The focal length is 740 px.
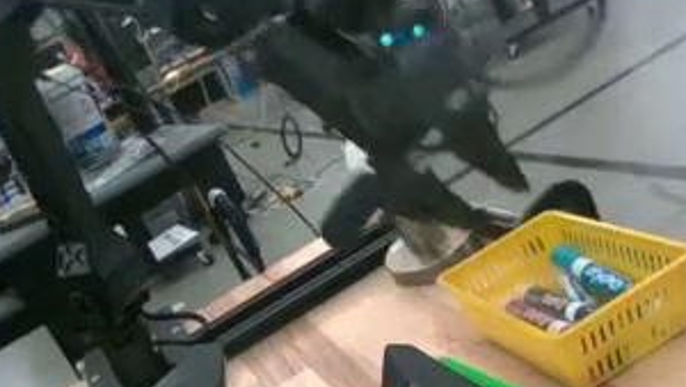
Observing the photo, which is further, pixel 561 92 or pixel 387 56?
pixel 561 92

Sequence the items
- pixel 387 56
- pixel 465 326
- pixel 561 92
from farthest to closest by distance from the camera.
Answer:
pixel 561 92
pixel 465 326
pixel 387 56

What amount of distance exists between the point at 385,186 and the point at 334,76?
0.082 metres

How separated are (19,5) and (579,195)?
0.512 metres

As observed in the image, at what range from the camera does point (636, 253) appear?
542 millimetres

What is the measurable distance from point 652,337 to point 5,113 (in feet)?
1.735

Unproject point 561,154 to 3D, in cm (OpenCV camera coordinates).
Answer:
(88.7, -15.4, 325.7)

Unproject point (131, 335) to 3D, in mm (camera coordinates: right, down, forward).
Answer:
(-213, 142, 717)

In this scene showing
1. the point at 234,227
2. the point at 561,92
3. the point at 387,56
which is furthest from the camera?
the point at 561,92

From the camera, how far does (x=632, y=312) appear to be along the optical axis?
0.485 meters

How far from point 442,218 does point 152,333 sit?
1.324 feet

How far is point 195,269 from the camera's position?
3.476 m

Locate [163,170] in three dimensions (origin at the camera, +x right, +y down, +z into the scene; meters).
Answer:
(-0.307, -0.039, 1.232)

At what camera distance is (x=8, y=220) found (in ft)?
4.170

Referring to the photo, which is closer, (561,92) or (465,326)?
(465,326)

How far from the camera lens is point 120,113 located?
159.4cm

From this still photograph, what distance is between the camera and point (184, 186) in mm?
1266

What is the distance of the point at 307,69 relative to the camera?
1.671 ft

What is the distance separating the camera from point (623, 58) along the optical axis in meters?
3.829

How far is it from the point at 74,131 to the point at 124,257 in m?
0.929

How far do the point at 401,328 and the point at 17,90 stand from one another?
0.401 metres

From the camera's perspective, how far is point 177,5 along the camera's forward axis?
1.716 ft
